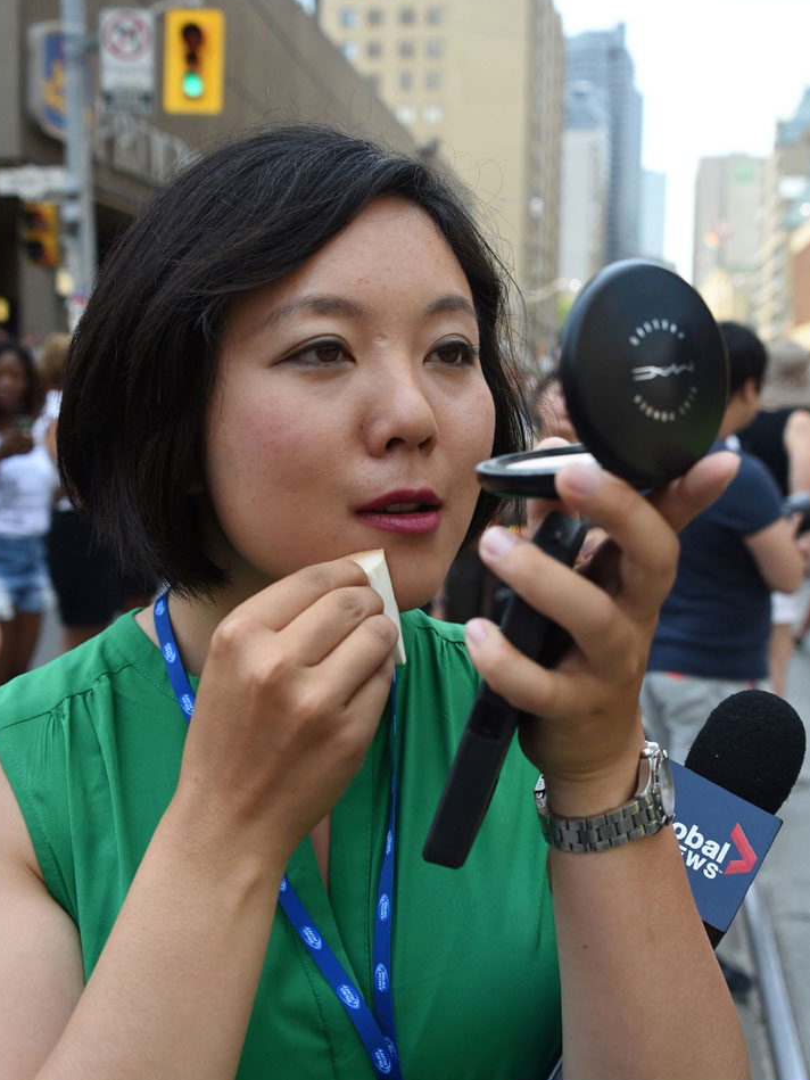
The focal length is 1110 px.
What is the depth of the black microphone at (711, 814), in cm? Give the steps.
Edge pixels: (795, 710), (704, 926)
Physical size across the line of sight ≈ 27.4 cm
Apparent size = √((795 - 704)² + (926 - 710)²) = 234 px
Distance = focal length × physical size / apparent size = 1110 × 27.4 / 234 = 130.0 cm
